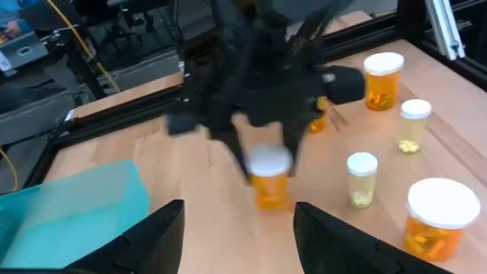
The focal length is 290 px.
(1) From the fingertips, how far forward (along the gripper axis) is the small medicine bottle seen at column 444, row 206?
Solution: ~102 millimeters
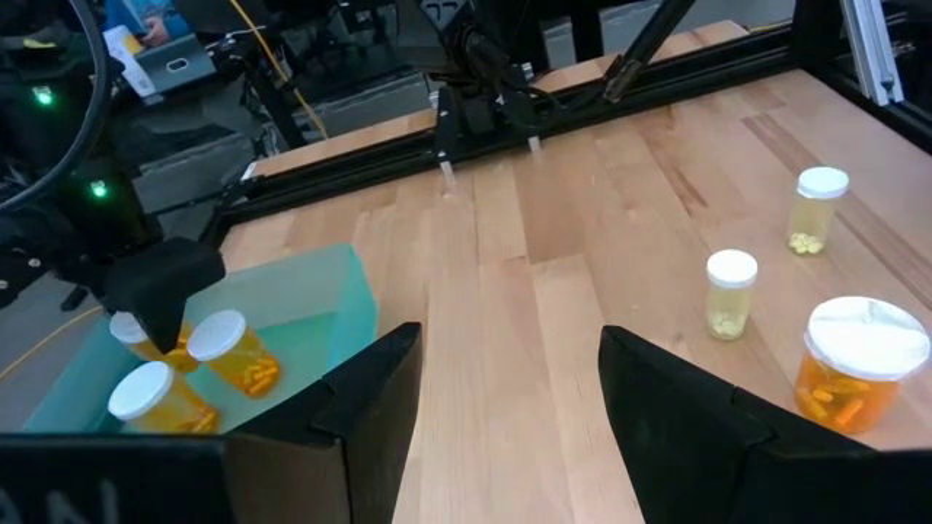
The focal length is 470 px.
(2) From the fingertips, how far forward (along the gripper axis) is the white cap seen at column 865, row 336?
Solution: ~101 millimeters
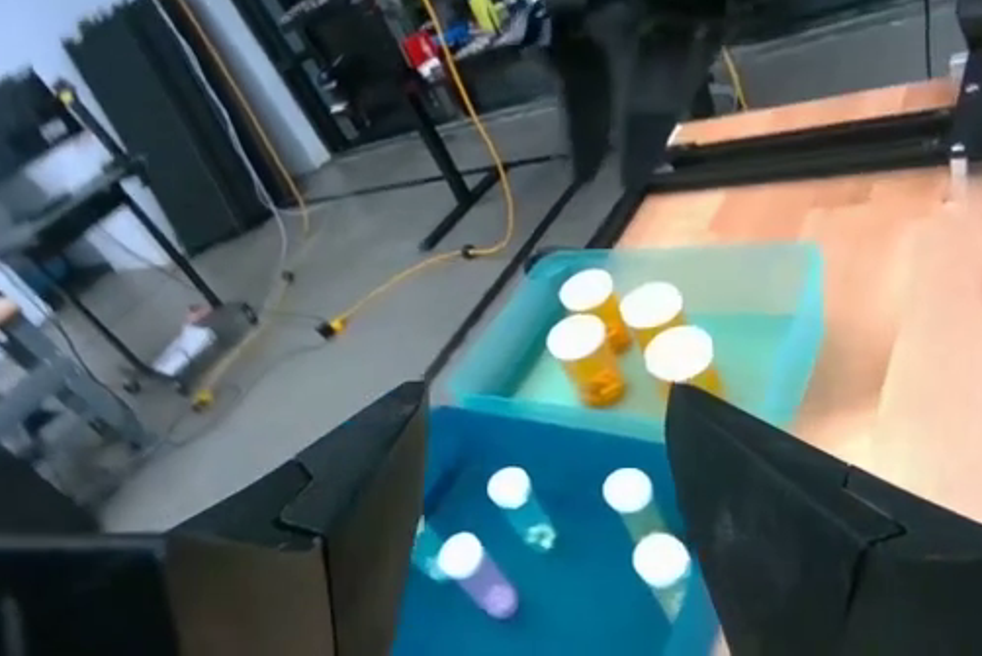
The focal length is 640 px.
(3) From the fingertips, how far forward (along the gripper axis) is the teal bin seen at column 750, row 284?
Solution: ~388 millimeters
